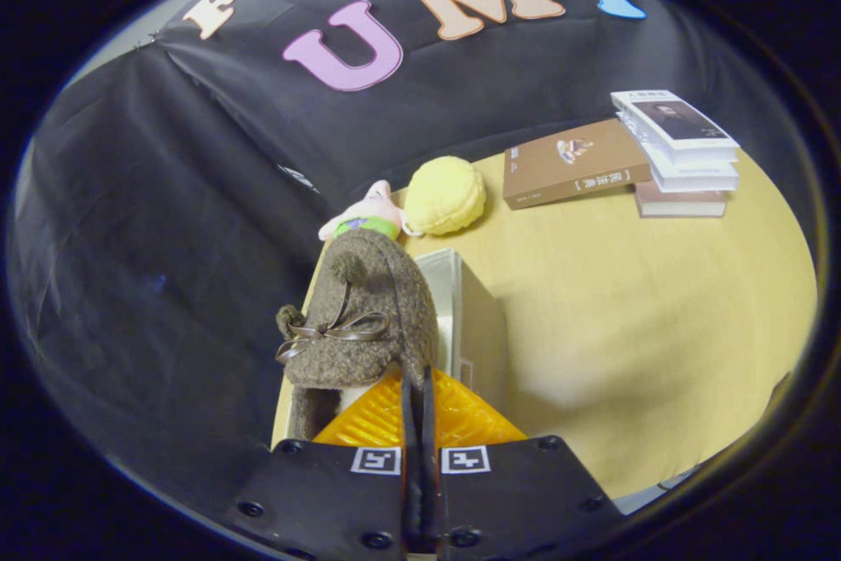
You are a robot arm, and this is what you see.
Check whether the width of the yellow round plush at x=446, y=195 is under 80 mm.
No.

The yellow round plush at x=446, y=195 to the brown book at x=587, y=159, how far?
Estimated: 270 mm.

